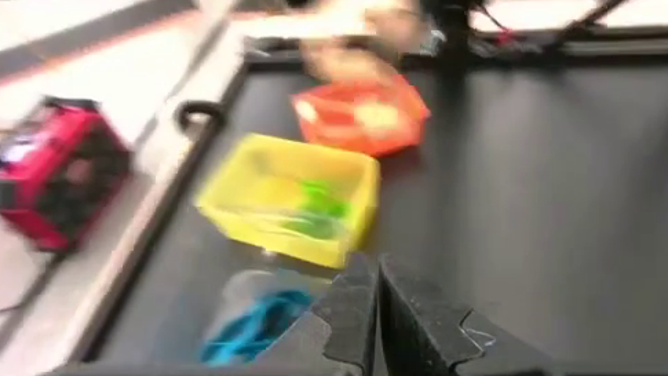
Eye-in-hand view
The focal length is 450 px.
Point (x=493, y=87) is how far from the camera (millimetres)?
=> 653
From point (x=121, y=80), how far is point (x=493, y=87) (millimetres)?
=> 2347
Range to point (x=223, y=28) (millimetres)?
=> 2663
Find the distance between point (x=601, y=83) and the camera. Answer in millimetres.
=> 618
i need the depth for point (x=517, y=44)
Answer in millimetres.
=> 677
